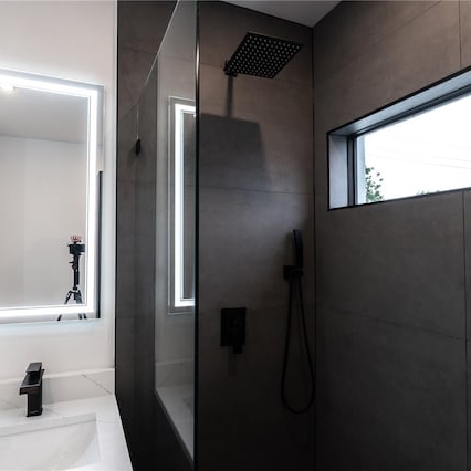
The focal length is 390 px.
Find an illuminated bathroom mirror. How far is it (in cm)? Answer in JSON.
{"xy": [13, 196], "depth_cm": 139.2}
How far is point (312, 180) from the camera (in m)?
1.86
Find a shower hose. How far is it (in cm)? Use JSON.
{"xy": [306, 345], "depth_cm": 182.9}
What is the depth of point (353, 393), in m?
1.62
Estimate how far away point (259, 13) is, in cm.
182.0
